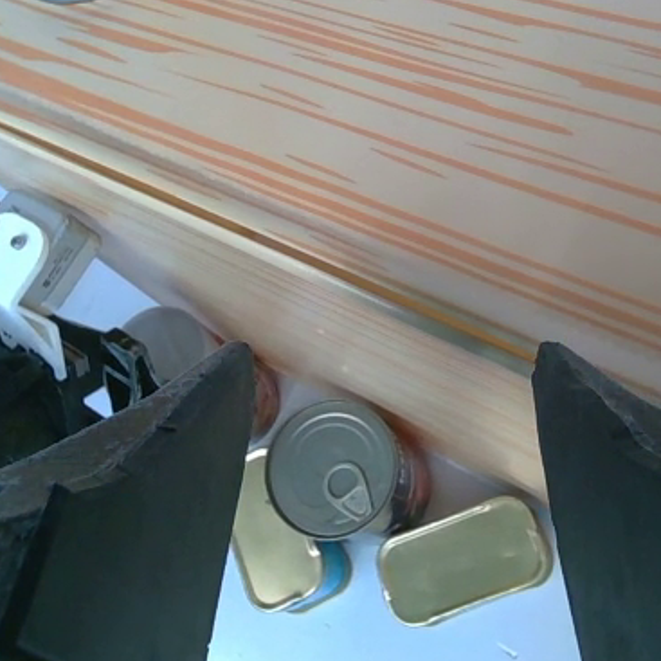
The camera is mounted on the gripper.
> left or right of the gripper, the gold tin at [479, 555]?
Aligning the TCP with the gold tin at [479, 555] requires a shift to the right.
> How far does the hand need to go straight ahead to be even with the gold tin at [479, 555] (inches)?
Looking down the gripper's axis, the fingertips are behind the gold tin at [479, 555] by 1.8 in.
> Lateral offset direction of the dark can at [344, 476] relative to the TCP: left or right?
Horizontally, the dark can at [344, 476] is offset from the gripper to the left.
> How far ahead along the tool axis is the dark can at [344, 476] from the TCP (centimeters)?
The along-axis distance from the fingertips to the dark can at [344, 476] works out to 7.3 cm.
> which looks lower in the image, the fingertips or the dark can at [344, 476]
In the image, the dark can at [344, 476] appears lower than the fingertips.
